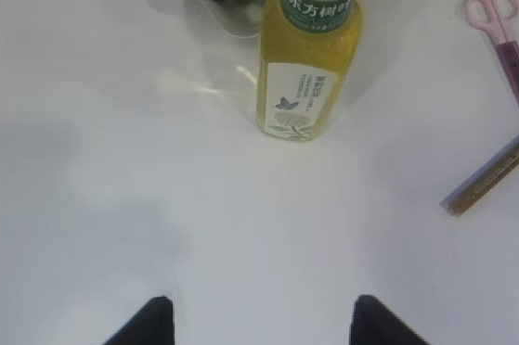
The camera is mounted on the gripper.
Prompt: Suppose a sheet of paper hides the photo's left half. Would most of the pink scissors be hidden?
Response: No.

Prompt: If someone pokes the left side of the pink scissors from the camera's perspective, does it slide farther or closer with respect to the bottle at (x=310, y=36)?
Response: Farther.

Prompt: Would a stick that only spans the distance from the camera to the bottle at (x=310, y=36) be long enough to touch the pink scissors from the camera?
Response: No.

